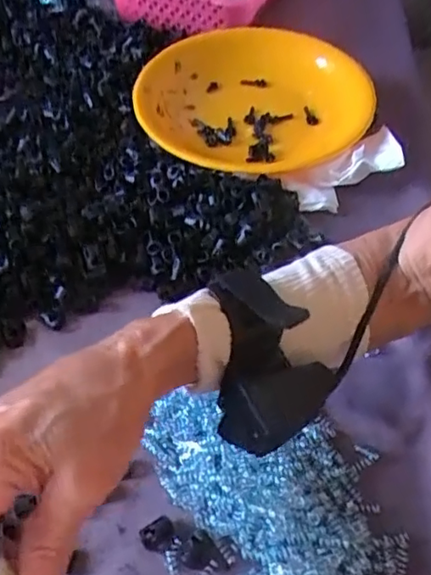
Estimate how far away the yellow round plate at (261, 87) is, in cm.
62.6
